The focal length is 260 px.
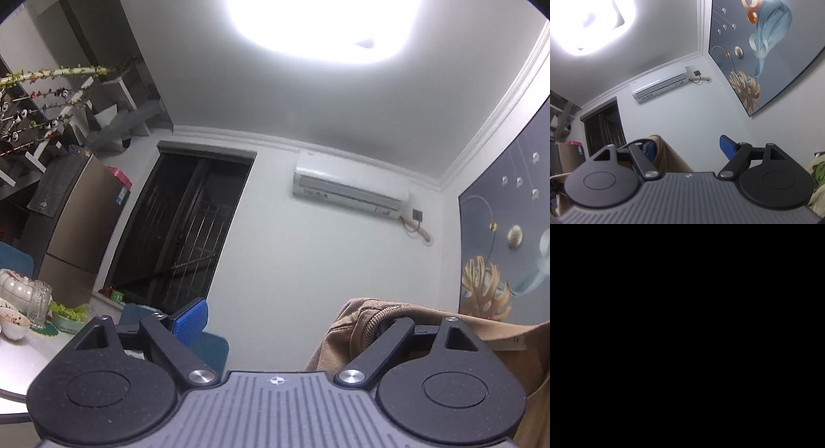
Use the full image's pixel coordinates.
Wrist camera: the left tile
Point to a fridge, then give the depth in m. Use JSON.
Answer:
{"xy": [82, 221], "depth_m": 1.451}

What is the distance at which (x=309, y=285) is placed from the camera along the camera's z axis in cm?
161.8

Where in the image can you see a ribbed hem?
[363, 323]

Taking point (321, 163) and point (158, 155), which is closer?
point (321, 163)

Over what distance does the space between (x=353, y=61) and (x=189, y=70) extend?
3.690 ft

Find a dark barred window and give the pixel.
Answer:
(186, 227)

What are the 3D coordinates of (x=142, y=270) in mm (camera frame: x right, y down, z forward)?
(-1055, 240, 1803)

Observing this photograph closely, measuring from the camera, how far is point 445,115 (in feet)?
4.152

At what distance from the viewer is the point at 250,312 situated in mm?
1583

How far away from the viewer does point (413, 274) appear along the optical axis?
158.4cm

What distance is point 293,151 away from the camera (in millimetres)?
2016

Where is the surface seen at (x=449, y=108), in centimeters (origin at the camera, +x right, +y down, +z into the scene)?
(109.9, -83.6, 119.9)

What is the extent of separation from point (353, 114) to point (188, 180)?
1433mm

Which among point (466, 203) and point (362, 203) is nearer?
point (466, 203)

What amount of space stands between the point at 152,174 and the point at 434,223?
2446 mm

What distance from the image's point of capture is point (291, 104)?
1.619 meters

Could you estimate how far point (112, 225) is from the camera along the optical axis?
1.813 m

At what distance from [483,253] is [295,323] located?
1192 mm

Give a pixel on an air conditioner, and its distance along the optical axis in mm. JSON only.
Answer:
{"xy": [348, 185], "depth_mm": 1634}

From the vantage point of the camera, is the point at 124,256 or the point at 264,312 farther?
the point at 124,256

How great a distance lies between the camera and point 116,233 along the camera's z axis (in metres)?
1.881

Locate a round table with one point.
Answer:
(20,358)
